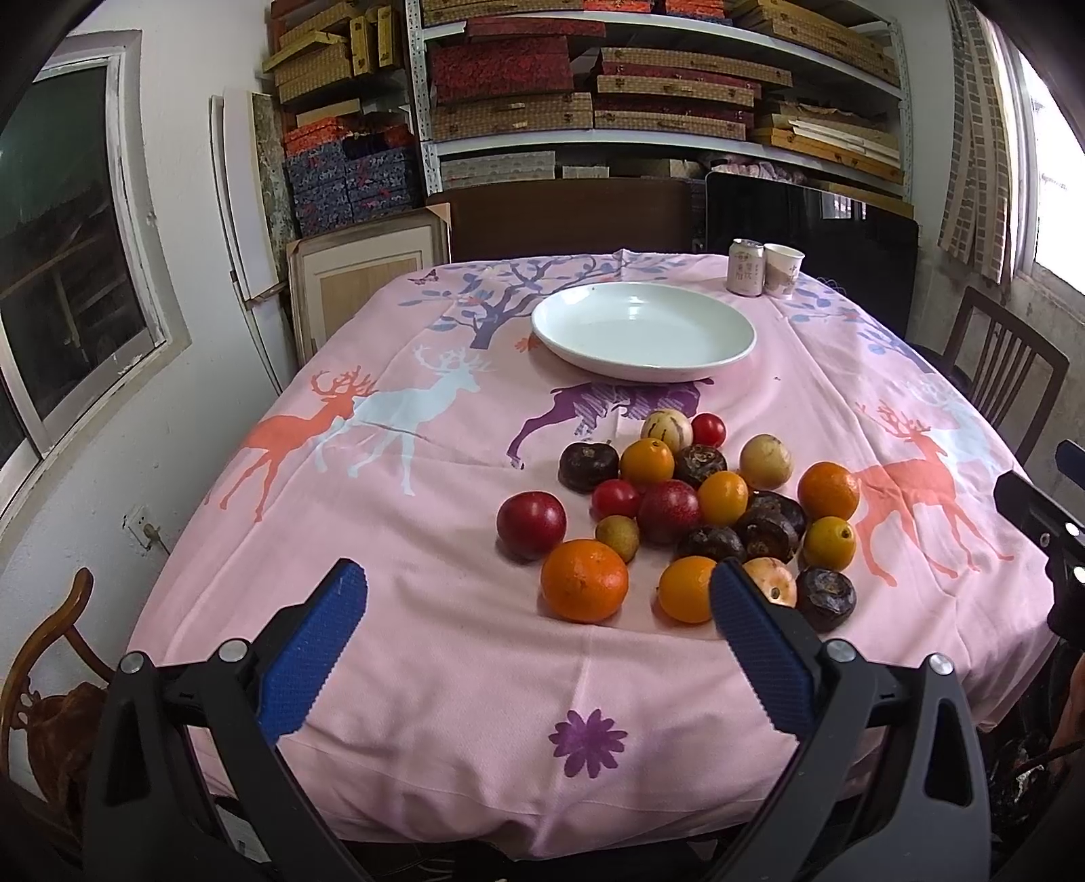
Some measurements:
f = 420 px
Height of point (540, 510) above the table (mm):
25
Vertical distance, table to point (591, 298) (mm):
23
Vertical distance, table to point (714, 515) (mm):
16
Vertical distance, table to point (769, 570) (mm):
30
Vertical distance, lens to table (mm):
199
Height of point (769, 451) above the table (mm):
28
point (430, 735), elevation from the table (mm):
0
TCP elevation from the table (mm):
91
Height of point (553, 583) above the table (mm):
23
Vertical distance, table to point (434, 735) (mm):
0
